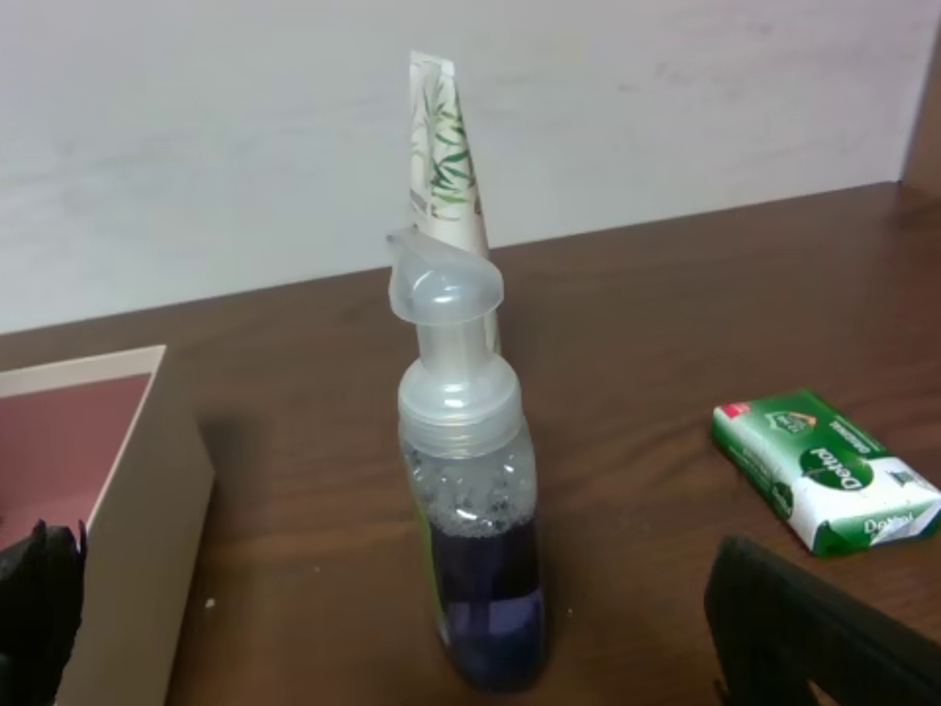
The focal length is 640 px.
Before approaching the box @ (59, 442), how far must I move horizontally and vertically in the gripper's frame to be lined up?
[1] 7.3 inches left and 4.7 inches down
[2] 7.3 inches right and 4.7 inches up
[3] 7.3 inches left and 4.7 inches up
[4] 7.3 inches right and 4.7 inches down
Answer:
1
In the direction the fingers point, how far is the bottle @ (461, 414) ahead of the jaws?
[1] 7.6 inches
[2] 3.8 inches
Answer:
2
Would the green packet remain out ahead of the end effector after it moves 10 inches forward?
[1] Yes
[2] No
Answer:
2
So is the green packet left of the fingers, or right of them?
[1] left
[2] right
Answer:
2
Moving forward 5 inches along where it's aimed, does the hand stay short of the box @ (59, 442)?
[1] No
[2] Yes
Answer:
2
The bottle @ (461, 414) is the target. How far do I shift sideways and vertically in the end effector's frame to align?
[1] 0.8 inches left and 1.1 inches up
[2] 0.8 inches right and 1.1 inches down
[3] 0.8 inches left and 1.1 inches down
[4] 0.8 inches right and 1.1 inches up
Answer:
2
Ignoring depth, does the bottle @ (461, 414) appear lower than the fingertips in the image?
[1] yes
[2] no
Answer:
2
